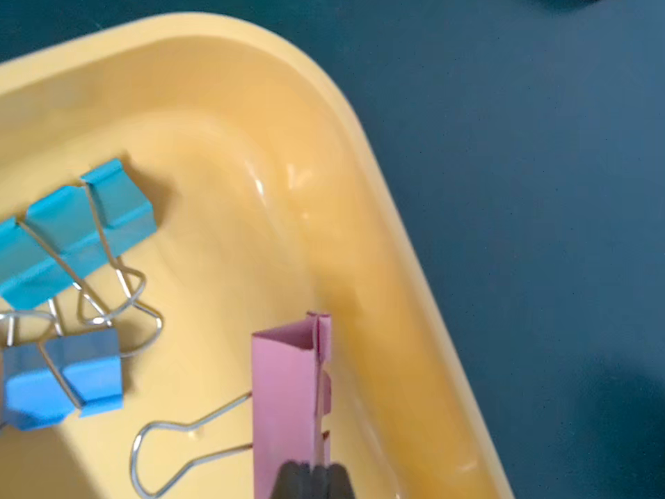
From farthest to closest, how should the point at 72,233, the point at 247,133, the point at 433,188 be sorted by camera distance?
the point at 433,188 > the point at 247,133 > the point at 72,233

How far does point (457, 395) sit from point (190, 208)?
12.0cm

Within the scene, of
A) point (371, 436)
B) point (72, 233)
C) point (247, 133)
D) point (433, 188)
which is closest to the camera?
point (72, 233)

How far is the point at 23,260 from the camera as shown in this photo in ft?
0.47

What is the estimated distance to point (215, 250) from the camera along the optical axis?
189mm

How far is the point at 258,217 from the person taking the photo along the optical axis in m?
0.20

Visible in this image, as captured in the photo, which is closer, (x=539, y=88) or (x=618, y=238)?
(x=539, y=88)

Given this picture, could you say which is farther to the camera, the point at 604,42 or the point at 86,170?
the point at 604,42

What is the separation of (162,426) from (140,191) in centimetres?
8.4

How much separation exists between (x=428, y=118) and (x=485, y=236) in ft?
0.23

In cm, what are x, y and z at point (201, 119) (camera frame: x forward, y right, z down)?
(18.0, -5.2, -4.8)

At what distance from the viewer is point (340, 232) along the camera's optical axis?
0.18m

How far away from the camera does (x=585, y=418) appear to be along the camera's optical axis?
0.32m

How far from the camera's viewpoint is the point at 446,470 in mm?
201

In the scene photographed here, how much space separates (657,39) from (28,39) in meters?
0.41

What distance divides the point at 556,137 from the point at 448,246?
0.11m

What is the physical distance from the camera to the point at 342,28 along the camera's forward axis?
8.79 inches

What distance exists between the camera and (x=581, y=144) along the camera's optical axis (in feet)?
1.03

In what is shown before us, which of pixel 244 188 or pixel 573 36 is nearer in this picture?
pixel 244 188

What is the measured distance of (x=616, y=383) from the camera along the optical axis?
336mm

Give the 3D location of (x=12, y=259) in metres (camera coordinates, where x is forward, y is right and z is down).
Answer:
(0.142, -0.102, 0.003)

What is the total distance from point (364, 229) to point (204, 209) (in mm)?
67

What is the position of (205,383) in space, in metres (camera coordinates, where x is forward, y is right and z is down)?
(0.189, -0.052, 0.050)
